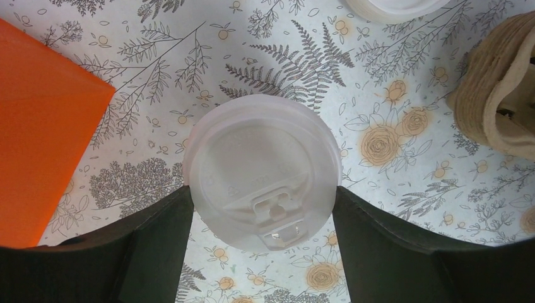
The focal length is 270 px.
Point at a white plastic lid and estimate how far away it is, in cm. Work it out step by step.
Pixel: (262, 164)
Opposite edges: (234, 100), (295, 244)
Span in the image = sqrt((295 - 234)**2 + (244 - 100)**2) = 156 px
Real span ~ 8.7 cm
Distance from the camera = focal length * real span / span in the image = 270 * 8.7 / 156 = 15.1 cm
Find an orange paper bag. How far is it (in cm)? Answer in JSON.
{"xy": [54, 97], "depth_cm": 17.7}
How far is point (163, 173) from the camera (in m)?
0.281
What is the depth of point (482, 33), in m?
0.253
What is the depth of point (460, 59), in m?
0.259
